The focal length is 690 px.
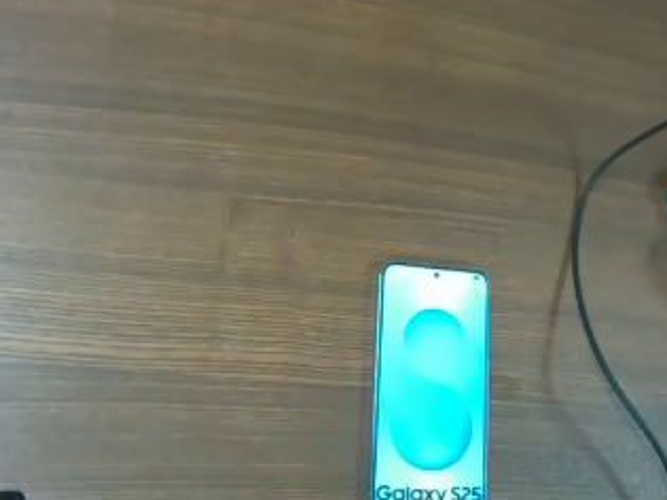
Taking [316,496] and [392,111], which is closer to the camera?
[316,496]

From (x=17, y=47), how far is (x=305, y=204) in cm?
18.1

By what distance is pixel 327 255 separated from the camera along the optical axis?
0.41 m

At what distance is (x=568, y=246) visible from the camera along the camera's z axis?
0.45 metres

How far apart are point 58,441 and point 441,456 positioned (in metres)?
0.21

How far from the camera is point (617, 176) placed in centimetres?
47.5

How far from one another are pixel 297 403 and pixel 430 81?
0.740 feet

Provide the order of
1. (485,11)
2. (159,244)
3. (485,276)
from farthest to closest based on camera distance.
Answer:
(485,11) > (485,276) > (159,244)

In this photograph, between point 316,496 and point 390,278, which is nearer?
point 316,496

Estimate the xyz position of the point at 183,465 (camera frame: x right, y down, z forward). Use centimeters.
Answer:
(-8.0, 11.5, 36.7)

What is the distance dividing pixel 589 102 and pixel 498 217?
118 millimetres

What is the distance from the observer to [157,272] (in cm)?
38.7

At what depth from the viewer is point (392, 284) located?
0.41m

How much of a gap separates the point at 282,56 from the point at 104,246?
0.16 metres

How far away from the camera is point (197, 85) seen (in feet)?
1.37

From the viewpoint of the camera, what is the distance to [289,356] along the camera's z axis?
1.292ft

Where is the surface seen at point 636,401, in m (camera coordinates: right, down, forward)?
(0.202, 0.101, 0.440)

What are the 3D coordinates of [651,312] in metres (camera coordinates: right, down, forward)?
(0.219, 0.043, 0.458)

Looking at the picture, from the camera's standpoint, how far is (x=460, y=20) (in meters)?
0.47

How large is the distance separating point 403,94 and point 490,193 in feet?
0.28

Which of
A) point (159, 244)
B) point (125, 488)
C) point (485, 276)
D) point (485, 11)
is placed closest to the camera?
point (125, 488)

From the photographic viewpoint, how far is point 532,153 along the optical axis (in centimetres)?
46.2

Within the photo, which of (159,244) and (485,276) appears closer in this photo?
(159,244)
